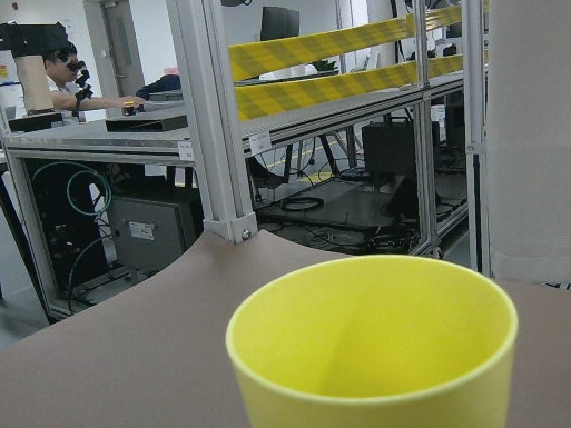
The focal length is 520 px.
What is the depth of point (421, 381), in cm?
16.7
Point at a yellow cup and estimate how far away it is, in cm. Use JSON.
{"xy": [332, 375], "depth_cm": 16.7}
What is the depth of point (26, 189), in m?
1.987
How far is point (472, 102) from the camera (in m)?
0.927
